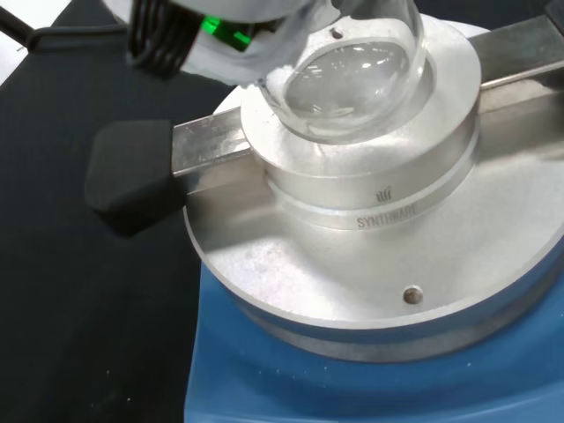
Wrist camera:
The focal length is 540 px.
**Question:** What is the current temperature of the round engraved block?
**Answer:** The photo cannot show this.

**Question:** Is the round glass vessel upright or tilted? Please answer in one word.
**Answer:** Tilted

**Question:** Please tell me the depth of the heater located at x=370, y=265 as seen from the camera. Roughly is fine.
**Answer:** 16 centimeters

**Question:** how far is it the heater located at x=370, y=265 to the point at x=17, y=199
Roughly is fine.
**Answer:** 30 centimeters

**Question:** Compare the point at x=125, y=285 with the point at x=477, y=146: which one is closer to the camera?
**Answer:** the point at x=477, y=146

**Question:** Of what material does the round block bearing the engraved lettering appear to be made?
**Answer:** Silver-coloured metal

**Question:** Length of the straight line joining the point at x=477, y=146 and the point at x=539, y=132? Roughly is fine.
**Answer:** 2 centimeters

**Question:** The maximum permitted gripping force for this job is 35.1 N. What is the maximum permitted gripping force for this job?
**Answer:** 35.1 N

